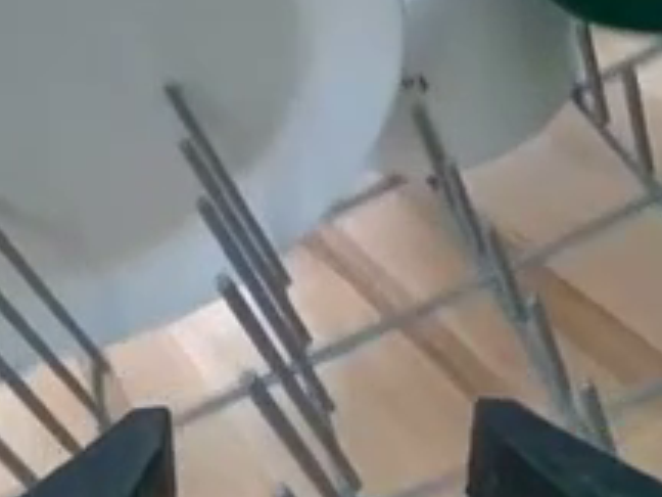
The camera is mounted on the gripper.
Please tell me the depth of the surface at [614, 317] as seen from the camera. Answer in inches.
14.3 in.

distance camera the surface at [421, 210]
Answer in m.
0.438 m.

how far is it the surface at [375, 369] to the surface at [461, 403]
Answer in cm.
4.0 cm.

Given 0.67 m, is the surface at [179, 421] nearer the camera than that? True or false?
True.

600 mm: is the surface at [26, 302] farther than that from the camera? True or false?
False.

